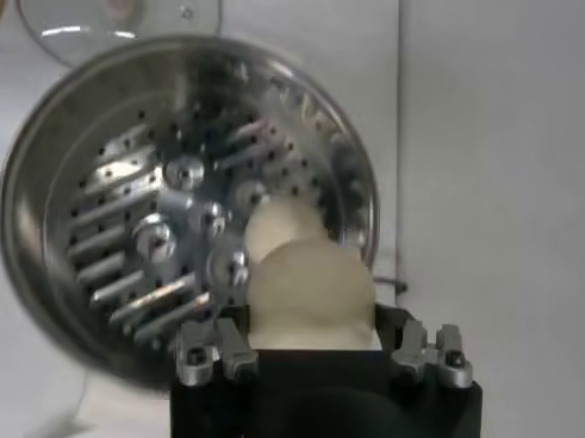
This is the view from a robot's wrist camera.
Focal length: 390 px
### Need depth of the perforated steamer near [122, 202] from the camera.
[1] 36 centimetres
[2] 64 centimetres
[1] 36 centimetres

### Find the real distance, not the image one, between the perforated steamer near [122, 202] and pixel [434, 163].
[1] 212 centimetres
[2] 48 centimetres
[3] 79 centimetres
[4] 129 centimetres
[2] 48 centimetres

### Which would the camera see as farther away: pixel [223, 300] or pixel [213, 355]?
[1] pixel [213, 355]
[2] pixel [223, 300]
[2] pixel [223, 300]

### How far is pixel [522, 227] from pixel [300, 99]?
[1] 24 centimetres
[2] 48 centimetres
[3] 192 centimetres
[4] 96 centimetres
[2] 48 centimetres

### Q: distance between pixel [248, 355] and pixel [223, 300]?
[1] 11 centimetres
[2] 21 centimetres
[2] 21 centimetres

